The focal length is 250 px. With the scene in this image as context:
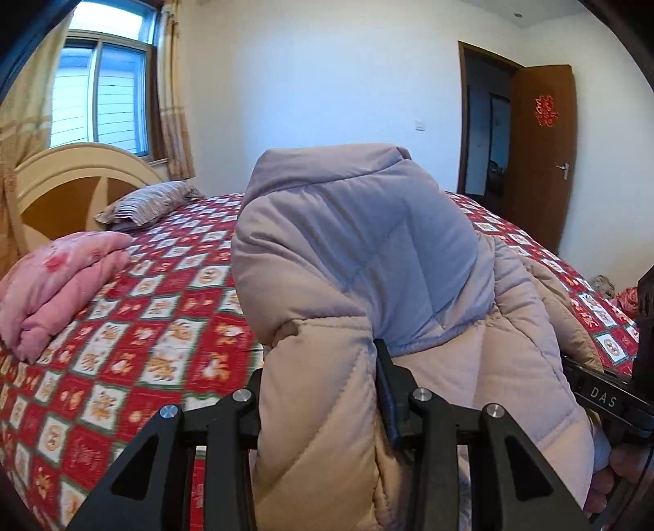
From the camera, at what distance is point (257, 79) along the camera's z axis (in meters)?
1.56

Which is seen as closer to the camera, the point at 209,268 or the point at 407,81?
the point at 209,268

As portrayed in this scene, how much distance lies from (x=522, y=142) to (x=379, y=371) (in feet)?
10.01

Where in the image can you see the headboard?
(74, 180)

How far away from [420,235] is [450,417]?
0.283 feet

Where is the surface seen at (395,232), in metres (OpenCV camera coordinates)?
(0.032, -0.023, 0.115)

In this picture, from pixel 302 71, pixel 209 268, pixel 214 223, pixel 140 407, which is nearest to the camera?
pixel 140 407

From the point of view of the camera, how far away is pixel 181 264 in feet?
1.94

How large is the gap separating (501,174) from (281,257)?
15.515ft

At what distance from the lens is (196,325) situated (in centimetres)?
39.1

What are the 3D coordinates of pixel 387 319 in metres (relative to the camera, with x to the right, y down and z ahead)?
(0.028, 0.018, 0.118)

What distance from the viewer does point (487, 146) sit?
321.5 centimetres

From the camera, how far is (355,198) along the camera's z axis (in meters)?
0.10

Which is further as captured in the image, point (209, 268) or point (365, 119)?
point (365, 119)

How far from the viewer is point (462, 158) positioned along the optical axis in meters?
2.00

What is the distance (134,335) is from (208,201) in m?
1.11

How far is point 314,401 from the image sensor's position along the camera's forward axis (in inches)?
2.94

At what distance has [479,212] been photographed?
93.8 centimetres

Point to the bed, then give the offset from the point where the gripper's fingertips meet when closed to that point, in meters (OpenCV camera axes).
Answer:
(164, 327), offset (-0.304, 0.050, 0.256)
